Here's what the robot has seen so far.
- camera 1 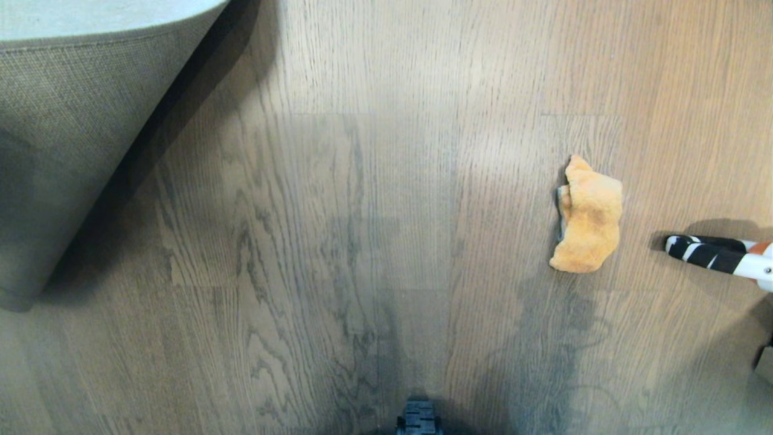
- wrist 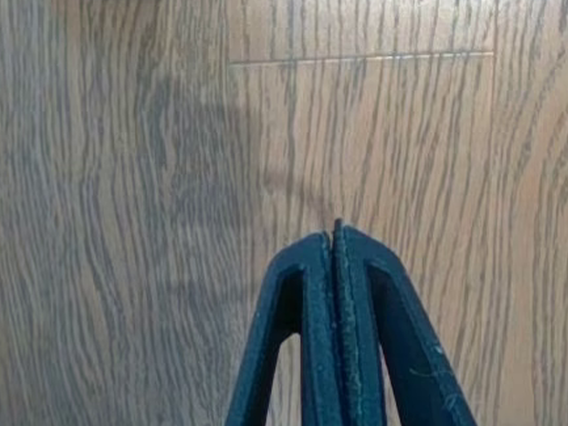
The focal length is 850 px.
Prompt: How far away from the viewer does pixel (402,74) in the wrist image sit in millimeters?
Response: Approx. 404 millimetres.

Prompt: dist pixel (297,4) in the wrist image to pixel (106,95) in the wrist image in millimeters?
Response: Approx. 100 millimetres.

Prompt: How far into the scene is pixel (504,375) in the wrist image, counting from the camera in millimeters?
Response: Approx. 432 millimetres.

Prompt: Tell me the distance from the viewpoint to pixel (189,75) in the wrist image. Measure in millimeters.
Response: Approx. 408 millimetres.

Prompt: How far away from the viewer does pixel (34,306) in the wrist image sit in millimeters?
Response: Approx. 437 millimetres.

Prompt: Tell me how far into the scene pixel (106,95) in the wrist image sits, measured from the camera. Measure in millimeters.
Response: Approx. 412 millimetres.

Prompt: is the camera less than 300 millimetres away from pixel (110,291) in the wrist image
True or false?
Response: False.

